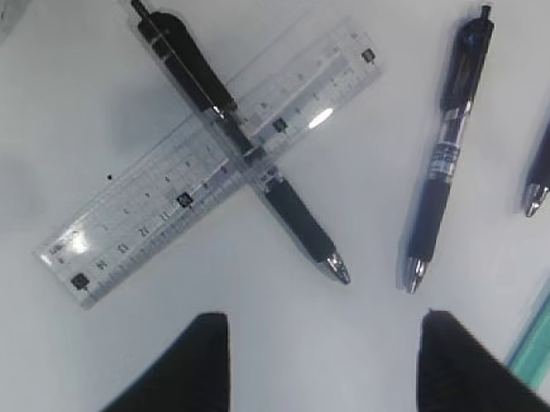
camera to pixel x=176, y=138 distance pls Answer: 257 mm.
camera to pixel x=96, y=115 distance pls Answer: 252 mm.
camera to pixel x=335, y=335 distance pls Answer: 275 mm.
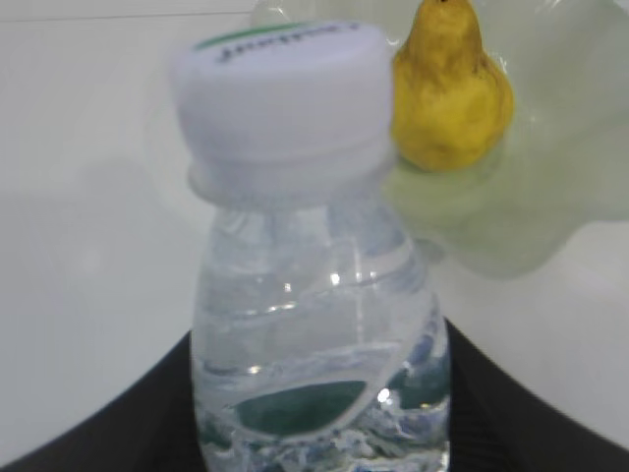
camera to pixel x=469, y=400 distance pls Answer: 82 mm.
camera to pixel x=445, y=285 distance pls Answer: 259 mm.
camera to pixel x=133, y=73 distance pls Answer: 323 mm.
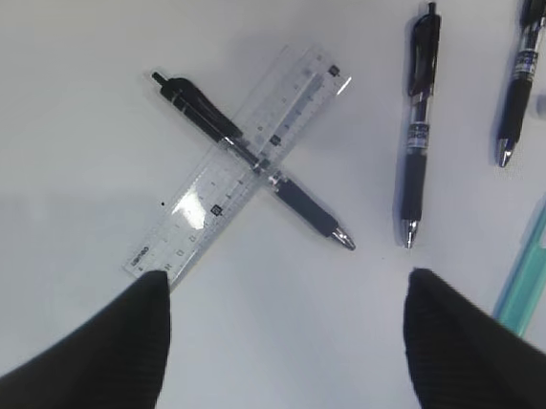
camera to pixel x=467, y=135 distance pls Answer: 282 mm.
camera to pixel x=445, y=211 distance pls Answer: 279 mm.
camera to pixel x=355, y=205 distance pls Answer: 272 mm.
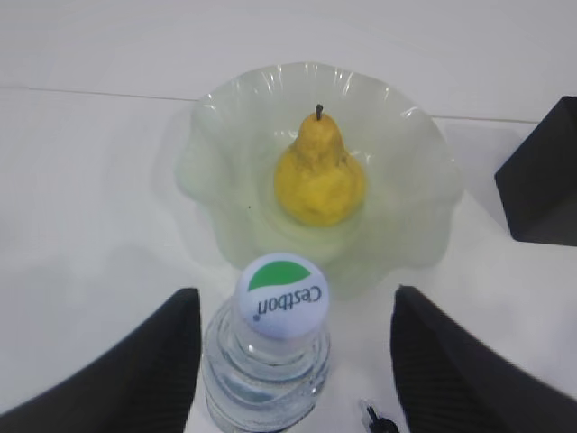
camera to pixel x=222, y=188 distance pls Answer: 348 mm.
camera to pixel x=535, y=110 distance pls Answer: 488 mm.
camera to pixel x=34, y=55 distance pls Answer: 440 mm.
